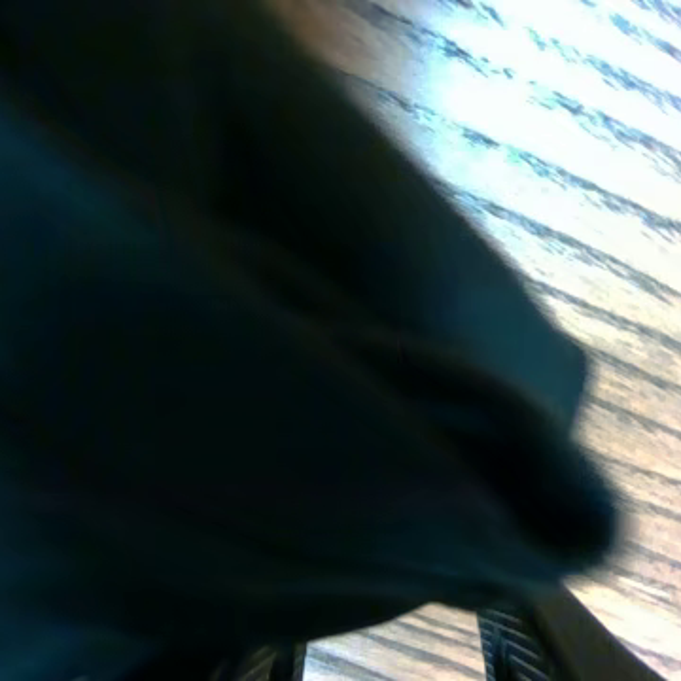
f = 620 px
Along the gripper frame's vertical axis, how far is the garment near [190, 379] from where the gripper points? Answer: up 27 mm
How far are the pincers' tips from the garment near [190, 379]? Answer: 42 mm
